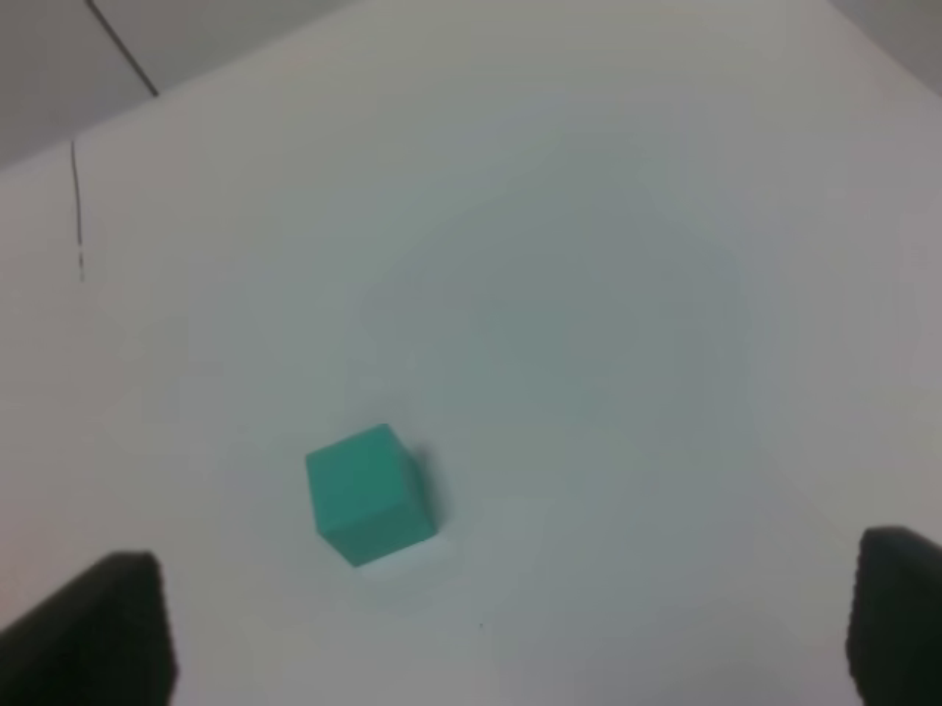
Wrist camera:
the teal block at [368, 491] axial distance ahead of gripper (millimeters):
232
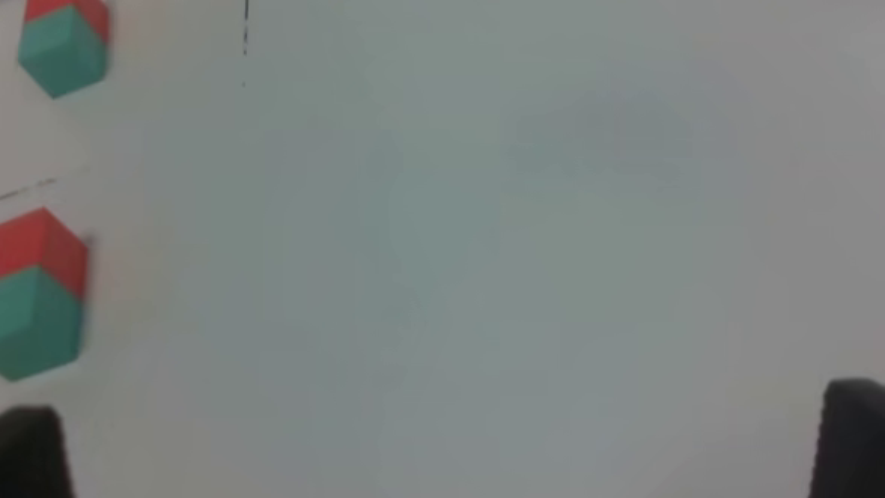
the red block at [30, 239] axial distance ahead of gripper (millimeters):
343
